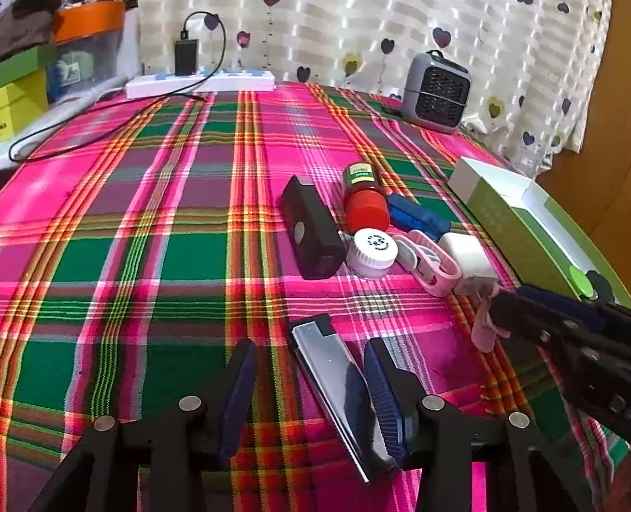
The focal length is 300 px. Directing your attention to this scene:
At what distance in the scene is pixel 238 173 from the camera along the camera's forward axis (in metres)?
0.23

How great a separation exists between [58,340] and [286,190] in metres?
0.16

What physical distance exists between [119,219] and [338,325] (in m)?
0.16

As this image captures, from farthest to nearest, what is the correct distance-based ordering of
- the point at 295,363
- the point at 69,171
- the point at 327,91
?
the point at 327,91
the point at 69,171
the point at 295,363

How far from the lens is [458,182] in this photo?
27.1 cm

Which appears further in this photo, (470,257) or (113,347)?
(470,257)

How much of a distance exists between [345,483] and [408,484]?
2.7 centimetres

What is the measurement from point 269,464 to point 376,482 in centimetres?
4.3

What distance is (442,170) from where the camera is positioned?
32.5cm

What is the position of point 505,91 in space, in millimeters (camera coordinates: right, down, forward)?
(593, -519, 686)

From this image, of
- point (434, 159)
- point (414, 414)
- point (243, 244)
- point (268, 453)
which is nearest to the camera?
point (414, 414)

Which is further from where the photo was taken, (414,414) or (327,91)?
(327,91)

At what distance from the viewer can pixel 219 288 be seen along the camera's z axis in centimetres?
14.7

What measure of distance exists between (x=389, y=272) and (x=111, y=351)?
16.0 centimetres

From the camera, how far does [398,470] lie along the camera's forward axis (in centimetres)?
9.6

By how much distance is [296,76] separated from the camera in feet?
2.03

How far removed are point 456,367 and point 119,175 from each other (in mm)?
280

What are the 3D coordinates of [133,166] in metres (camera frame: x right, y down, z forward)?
(-0.159, -0.081, 0.218)

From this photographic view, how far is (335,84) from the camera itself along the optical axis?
684 mm

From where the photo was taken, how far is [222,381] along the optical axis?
8.5 cm

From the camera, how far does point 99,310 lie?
121 mm

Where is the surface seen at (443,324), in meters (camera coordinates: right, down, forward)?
(0.074, 0.039, 0.157)

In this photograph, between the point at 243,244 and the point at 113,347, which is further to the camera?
the point at 243,244
